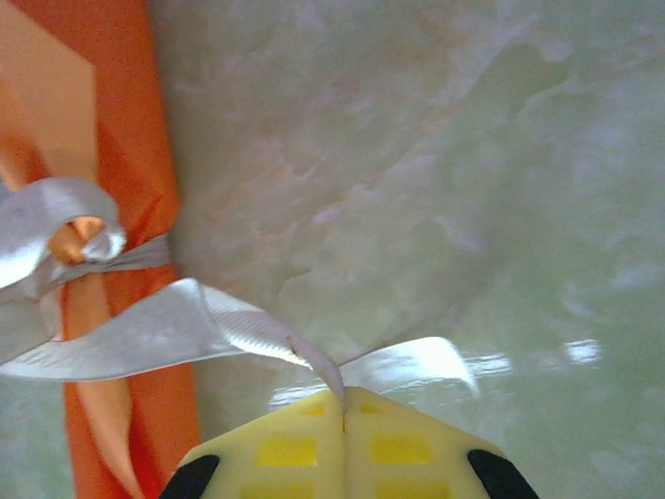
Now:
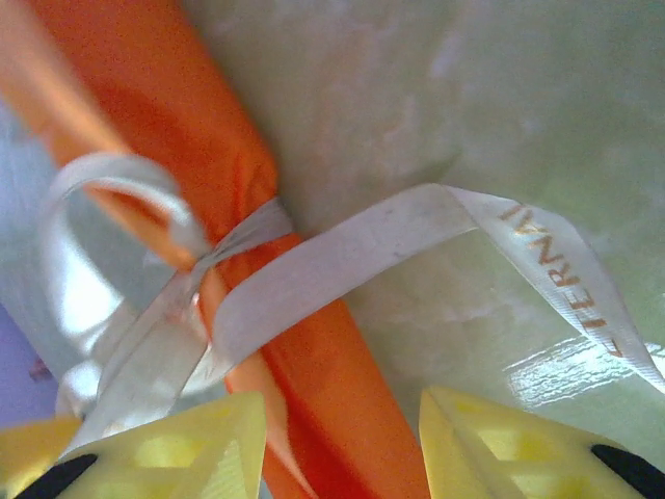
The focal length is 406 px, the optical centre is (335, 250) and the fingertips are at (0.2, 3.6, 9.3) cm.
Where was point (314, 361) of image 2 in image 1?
[154, 376]
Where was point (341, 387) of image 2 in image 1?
[165, 394]
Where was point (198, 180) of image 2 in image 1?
[120, 204]
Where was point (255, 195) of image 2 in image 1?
[154, 228]
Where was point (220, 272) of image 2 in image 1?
[105, 281]
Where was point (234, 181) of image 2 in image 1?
[146, 215]
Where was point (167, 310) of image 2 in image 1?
[30, 293]
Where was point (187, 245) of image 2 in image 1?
[92, 251]
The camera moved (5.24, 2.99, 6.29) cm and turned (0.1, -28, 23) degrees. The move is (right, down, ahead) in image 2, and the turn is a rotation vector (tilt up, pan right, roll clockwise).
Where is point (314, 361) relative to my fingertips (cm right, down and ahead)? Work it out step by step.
In image 1: (154, 376)
Lens distortion: small
With the camera's turn undone = (154, 376) rotated by (-0.1, 28, -23) degrees = (417, 388)
Parallax in x = 417 - 314 = 103 px
Pixels from centre = 417 - 335 = 82 px
Depth = (focal length × move right - pixels from centre × move ahead) / parallax = (406 × 5.24 - 82 × 6.29) / 103 = (2127.44 - 515.78) / 103 = 1611.66 / 103 = 15.6 cm
Right of the camera = (x - centre x) × depth / focal length = (314 - 335) × 15.6 / 406 = -0.8 cm
Down from the camera = (y - centre y) × depth / focal length = (361 - 250) × 15.6 / 406 = 4.3 cm
From the fingertips = (right, down, depth) - fingertips = (-0.8, 4.3, 15.6) - (0.2, 3.6, 9.3) = (-1.0, 0.7, 6.3) cm
Is that point where the fingertips would close? no
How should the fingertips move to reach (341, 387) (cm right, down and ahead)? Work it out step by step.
In image 1: (165, 394)
Lens distortion: small
With the camera's turn undone = (165, 394) rotated by (-0.1, 28, -23) degrees = (433, 402)
Parallax in x = 433 - 341 = 92 px
Pixels from centre = 433 - 335 = 98 px
Depth = (focal length × move right - pixels from centre × move ahead) / parallax = (406 × 5.24 - 98 × 6.29) / 92 = (2127.44 - 616.42) / 92 = 1511.02 / 92 = 16.4 cm
Right of the camera = (x - centre x) × depth / focal length = (341 - 335) × 16.4 / 406 = 0.2 cm
Down from the camera = (y - centre y) × depth / focal length = (387 - 250) × 16.4 / 406 = 5.5 cm
From the fingertips = (right, down, depth) - fingertips = (0.2, 5.5, 16.4) - (0.2, 3.6, 9.3) = (0.0, 1.9, 7.1) cm
Is that point where the fingertips would close? no
